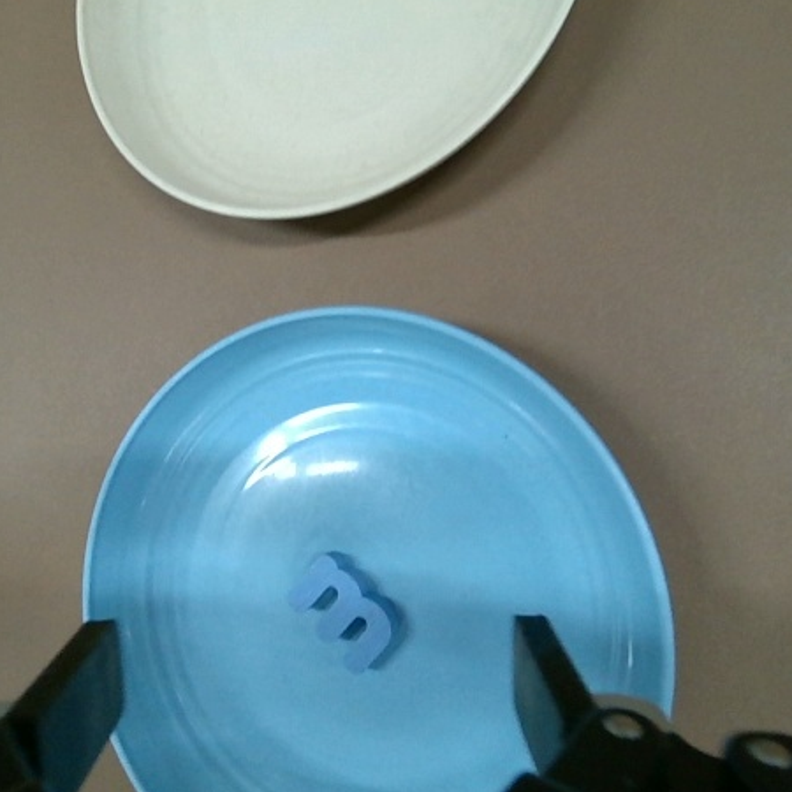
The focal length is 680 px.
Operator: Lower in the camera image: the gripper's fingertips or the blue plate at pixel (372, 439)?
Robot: In the camera image, the gripper's fingertips appear lower than the blue plate at pixel (372, 439).
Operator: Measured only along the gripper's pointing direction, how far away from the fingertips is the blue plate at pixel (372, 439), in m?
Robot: Approximately 0.083 meters.
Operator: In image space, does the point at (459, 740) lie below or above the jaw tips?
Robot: The point at (459, 740) appears below the jaw tips in the image.
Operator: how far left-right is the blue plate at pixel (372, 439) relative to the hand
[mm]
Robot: 15 millimeters to the right, roughly.
